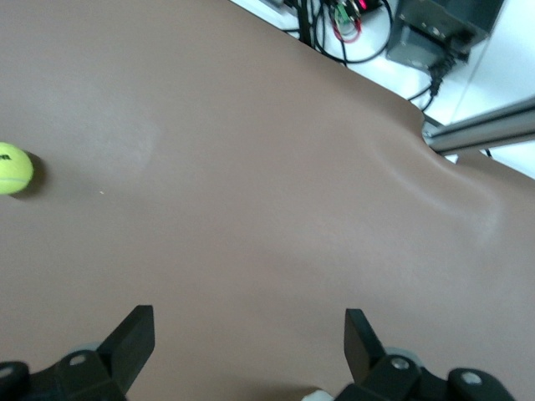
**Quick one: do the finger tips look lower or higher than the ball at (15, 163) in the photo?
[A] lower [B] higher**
[A] lower

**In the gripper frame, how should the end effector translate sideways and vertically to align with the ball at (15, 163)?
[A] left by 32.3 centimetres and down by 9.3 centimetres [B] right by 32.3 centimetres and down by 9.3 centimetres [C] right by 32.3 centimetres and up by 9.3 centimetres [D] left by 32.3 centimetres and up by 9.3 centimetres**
[D] left by 32.3 centimetres and up by 9.3 centimetres

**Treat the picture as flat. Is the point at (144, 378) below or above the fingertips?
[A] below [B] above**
[A] below

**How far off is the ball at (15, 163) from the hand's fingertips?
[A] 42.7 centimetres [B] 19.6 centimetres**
[A] 42.7 centimetres

